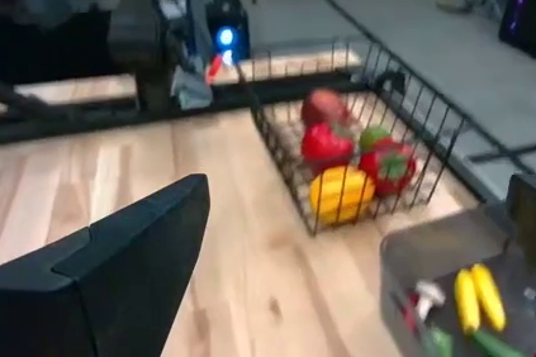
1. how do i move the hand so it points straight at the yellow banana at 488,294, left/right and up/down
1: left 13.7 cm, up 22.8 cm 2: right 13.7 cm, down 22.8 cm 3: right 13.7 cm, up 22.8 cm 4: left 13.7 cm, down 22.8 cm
2
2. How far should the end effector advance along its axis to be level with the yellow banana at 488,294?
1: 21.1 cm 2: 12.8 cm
1
